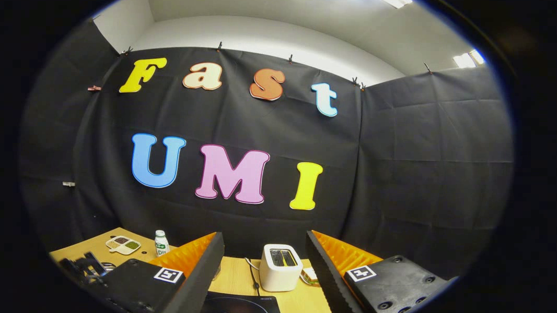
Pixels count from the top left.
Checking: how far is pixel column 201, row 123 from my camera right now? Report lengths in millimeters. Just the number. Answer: 847
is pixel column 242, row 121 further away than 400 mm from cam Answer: Yes.
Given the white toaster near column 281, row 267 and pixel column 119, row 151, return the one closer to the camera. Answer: white toaster near column 281, row 267
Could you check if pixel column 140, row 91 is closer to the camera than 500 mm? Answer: No.
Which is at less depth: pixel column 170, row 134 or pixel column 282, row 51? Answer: pixel column 170, row 134
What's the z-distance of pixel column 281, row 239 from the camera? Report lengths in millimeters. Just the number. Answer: 864
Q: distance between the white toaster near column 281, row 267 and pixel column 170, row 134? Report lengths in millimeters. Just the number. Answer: 896
